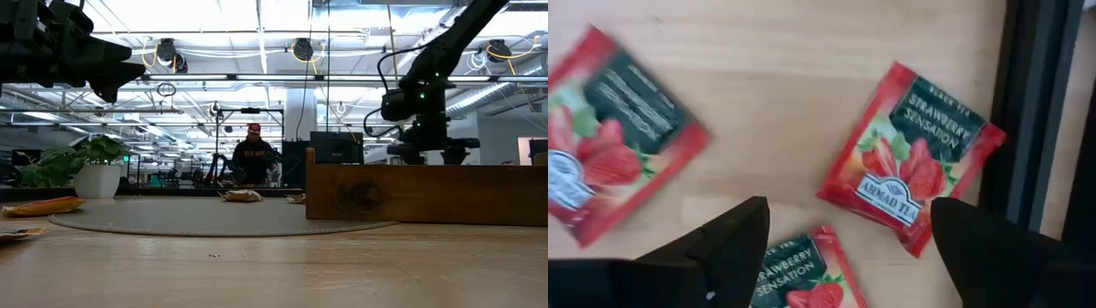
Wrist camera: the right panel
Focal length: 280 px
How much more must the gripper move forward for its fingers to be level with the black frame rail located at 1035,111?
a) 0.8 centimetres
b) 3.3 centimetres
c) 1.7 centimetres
b
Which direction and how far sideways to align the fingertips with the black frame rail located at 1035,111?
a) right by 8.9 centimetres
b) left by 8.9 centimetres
a
